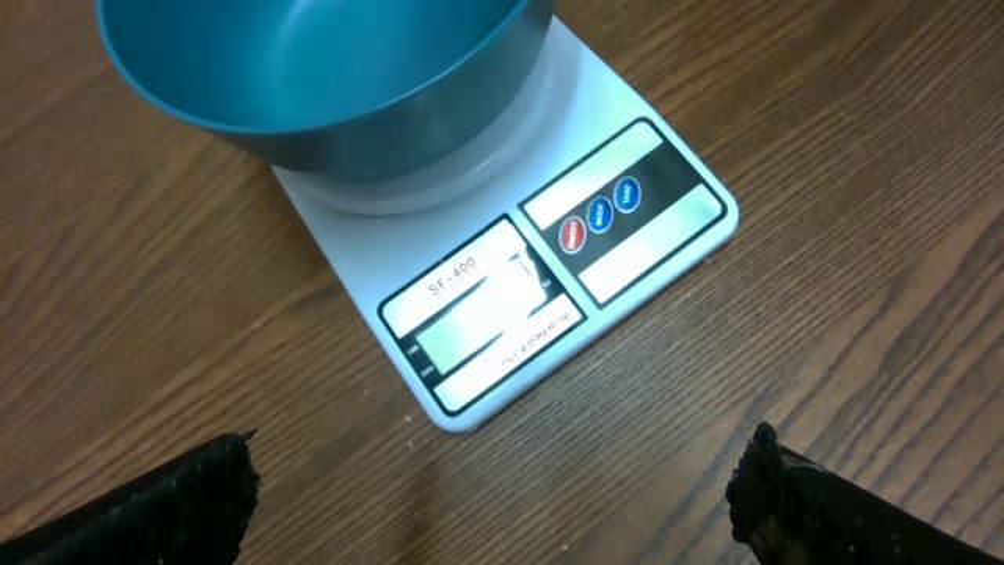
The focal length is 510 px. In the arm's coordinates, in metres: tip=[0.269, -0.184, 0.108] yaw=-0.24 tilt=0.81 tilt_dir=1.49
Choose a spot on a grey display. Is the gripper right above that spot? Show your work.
Grey display: at (477, 320)
Where the gripper would land: (547, 465)
Error right in the image ≈ -0.026 m
Error up in the image ≈ 0.054 m
Image right, in the arm's axes = (cos(yaw), sin(yaw)) = (cos(-0.24), sin(-0.24)) = (0.971, -0.238)
Image up, in the arm's axes = (-sin(yaw), cos(yaw)) = (0.238, 0.971)
Move = error right * image right + error up * image up = -0.026 * (0.971, -0.238) + 0.054 * (0.238, 0.971) = (-0.012, 0.059) m
Target = tip + move = (0.269, -0.184) + (-0.012, 0.059) = (0.257, -0.125) m
Length of the move = sqrt((-0.012)^2 + 0.059^2) = 0.060 m
Lined up (within 0.02 m)? 0.060 >= 0.02, so no
